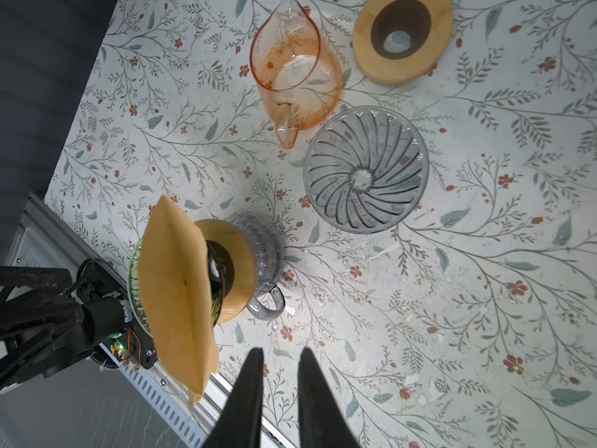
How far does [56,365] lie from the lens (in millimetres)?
284

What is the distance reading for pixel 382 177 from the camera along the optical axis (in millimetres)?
278

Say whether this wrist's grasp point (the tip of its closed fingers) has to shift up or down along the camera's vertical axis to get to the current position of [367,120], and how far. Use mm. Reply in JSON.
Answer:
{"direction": "up", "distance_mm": 142}

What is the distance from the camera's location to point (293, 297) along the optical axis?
0.343 m

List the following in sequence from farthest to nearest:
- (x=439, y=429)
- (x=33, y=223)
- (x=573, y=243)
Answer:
(x=33, y=223)
(x=439, y=429)
(x=573, y=243)

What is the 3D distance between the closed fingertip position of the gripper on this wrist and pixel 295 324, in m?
0.260

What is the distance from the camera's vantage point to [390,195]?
25.7 centimetres

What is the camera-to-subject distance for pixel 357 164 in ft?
0.941

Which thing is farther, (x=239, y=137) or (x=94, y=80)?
(x=94, y=80)

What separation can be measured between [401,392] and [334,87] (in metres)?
0.350

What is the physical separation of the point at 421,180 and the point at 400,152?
3.5 centimetres

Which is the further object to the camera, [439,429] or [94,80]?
[94,80]

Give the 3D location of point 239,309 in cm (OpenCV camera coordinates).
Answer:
(-5.9, 7.8, 24.4)

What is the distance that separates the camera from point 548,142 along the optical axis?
0.895 feet

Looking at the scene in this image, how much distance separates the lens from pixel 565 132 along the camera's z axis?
269 mm

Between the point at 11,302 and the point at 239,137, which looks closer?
the point at 11,302

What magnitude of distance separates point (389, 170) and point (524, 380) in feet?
0.820

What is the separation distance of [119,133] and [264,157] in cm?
27.3

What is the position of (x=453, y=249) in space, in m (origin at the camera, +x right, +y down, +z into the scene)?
(0.173, 0.026, 0.296)

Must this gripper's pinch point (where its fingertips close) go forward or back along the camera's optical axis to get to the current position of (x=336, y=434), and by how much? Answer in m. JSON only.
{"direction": "back", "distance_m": 0.035}

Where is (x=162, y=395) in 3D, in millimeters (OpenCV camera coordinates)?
(-223, 262, 400)

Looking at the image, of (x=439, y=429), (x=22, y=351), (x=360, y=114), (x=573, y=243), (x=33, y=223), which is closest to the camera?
(x=22, y=351)

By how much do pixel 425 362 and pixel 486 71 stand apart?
1.021 ft

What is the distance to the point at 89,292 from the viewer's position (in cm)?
41.3

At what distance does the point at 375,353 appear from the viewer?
12.57 inches

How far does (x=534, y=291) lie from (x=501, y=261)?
3.9 centimetres

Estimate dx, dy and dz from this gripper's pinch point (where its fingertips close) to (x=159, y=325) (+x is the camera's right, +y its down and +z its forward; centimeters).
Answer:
(-8.8, 1.7, 7.3)
